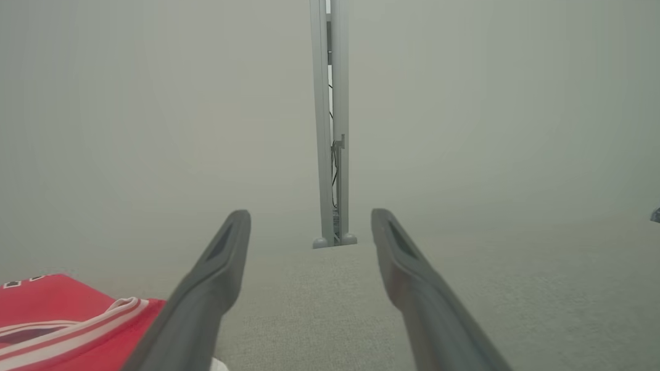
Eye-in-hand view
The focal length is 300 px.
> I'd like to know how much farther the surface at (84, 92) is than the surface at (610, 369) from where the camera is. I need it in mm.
The gap is 319 millimeters.
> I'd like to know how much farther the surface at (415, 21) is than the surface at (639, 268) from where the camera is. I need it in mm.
The gap is 250 millimeters.
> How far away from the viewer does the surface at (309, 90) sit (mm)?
About 651 millimeters from the camera.
